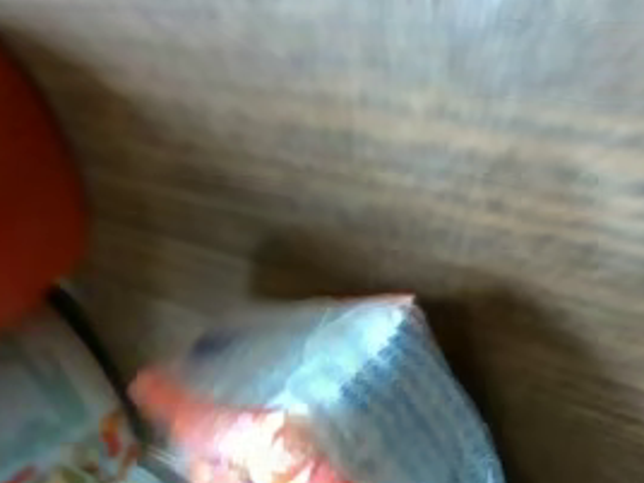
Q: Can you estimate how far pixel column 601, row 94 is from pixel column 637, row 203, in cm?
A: 1.2
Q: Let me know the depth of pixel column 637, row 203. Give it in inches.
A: 3.2
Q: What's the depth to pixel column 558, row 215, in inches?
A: 3.5
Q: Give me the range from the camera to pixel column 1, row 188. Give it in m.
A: 0.146
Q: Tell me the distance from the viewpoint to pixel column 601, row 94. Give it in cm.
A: 7.9
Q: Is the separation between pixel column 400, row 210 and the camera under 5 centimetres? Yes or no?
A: No.
